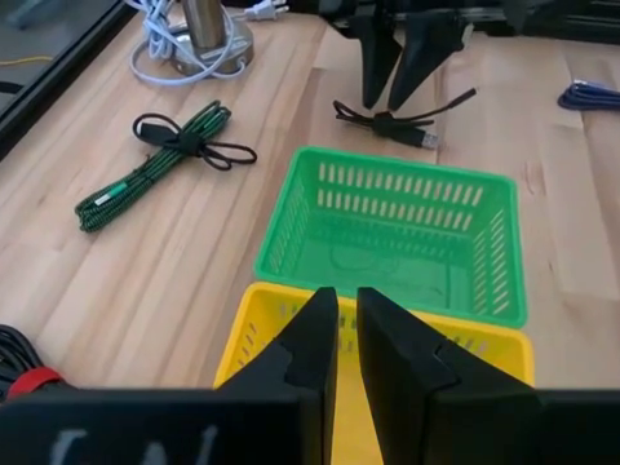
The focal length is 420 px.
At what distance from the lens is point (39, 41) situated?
6.840ft

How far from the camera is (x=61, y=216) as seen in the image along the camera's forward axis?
337mm

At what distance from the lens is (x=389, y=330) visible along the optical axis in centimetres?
8.0

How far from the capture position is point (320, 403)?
0.055m

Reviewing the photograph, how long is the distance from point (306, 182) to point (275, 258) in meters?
0.074

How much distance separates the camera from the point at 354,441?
236 mm

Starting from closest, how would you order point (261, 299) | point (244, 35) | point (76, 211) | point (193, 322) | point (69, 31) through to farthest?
point (261, 299)
point (193, 322)
point (76, 211)
point (244, 35)
point (69, 31)

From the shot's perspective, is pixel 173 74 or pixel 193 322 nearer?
pixel 193 322

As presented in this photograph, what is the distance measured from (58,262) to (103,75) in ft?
0.797

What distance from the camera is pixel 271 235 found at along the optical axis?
0.840 feet

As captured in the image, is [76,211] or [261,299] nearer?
[261,299]

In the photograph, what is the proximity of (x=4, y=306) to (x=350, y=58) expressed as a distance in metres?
0.401

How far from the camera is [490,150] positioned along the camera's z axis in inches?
15.02

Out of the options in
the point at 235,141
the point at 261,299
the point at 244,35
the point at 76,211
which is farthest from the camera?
the point at 244,35

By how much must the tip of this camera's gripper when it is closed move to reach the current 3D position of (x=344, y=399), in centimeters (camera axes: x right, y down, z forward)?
(1.0, 8.1, 14.1)

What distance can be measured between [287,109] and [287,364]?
38.0cm

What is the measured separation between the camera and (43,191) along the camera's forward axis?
35.2cm

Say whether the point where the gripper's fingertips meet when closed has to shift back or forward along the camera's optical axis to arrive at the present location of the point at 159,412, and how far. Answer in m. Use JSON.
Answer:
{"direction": "back", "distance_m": 0.074}

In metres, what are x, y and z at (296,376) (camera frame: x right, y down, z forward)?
(-0.002, 0.021, 0.062)

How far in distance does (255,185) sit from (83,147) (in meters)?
0.170

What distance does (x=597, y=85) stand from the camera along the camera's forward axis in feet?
1.378

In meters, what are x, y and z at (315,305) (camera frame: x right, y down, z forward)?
(0.001, 0.016, 0.093)

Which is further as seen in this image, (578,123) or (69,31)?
(69,31)

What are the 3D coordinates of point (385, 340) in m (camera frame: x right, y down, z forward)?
(0.014, 0.020, 0.079)

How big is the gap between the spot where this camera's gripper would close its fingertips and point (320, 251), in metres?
0.206

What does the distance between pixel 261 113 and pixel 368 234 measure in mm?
177

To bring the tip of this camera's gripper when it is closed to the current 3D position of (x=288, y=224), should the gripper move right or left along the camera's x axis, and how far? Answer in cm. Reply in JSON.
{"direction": "left", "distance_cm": 2.5}
